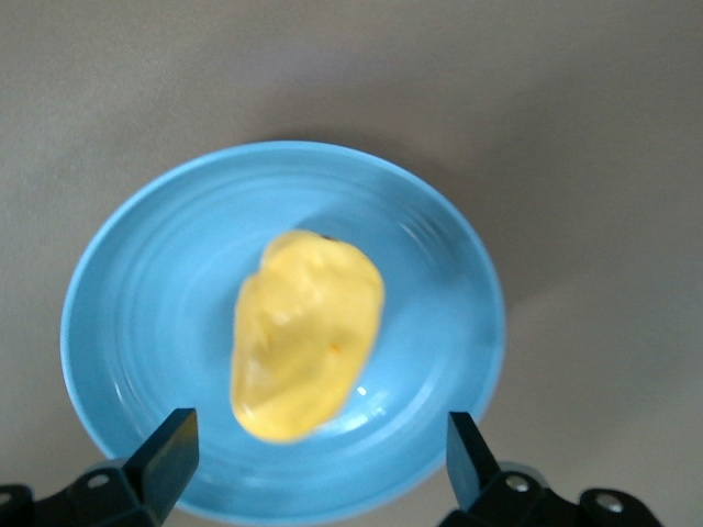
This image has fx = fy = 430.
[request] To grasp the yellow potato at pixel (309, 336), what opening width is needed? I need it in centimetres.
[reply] 5.5 cm.
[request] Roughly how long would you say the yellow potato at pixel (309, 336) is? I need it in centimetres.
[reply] 8.5 cm.
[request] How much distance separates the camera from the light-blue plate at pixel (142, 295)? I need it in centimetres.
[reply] 19.2 cm.
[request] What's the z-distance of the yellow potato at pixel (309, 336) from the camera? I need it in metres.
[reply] 0.160 m.
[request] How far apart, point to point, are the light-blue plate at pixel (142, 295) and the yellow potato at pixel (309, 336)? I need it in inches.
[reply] 3.4 in.
